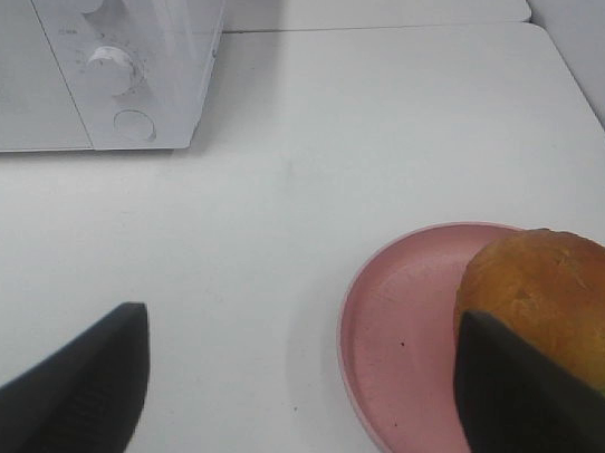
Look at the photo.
Operator: dist point column 575, row 329 to the round pink plate at column 397, row 345 (centimetres)?
Robot: 13.2
Operator: Which object has the greater depth, the burger at column 562, row 304 or the round pink plate at column 397, row 345?
Robot: round pink plate
Operator: Farther one, point column 575, row 329 or point column 277, row 249?
Robot: point column 277, row 249
Operator: Say the depth of point column 514, row 348. (Unit: centimetres)
Robot: 10.2
